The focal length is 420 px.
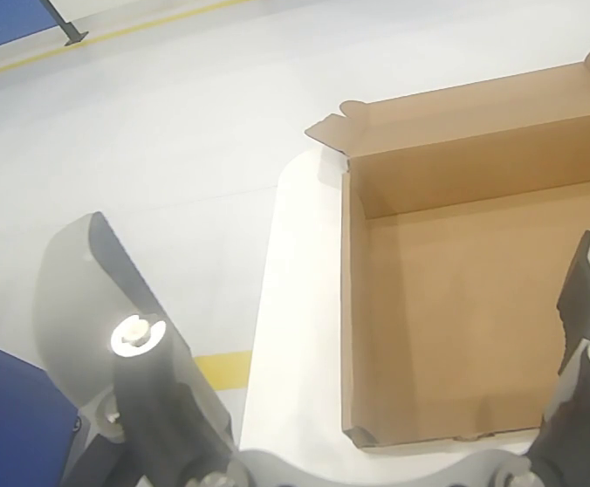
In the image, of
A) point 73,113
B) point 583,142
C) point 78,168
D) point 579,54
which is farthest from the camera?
point 73,113

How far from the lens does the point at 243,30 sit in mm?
2654

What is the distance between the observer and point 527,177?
1.159ft

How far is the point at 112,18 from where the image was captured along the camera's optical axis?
138.03 inches

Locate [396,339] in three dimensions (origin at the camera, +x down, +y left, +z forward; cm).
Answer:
(7.7, -8.2, 33.4)

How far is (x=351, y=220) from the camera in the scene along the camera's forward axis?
1.145 ft

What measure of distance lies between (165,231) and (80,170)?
813 mm

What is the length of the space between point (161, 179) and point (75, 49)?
2.21 m

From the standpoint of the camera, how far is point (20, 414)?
115.3 cm

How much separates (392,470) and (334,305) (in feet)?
0.45

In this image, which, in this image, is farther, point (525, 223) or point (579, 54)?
point (579, 54)

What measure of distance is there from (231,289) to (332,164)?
103.8cm

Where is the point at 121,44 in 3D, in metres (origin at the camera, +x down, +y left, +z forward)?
(-1.422, 1.236, 3.153)

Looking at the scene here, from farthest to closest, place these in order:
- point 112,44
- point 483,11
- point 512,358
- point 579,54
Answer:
1. point 112,44
2. point 483,11
3. point 579,54
4. point 512,358

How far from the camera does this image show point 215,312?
1.44m

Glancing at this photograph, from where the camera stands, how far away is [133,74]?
2769 mm

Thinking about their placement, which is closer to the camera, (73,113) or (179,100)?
(179,100)

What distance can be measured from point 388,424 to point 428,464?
0.124 ft

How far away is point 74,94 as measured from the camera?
2877mm

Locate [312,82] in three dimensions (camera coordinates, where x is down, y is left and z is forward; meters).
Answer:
(-0.785, -0.078, 2.020)

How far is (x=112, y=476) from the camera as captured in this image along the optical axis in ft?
0.30

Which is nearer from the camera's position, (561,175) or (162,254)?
(561,175)

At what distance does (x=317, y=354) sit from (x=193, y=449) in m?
0.27
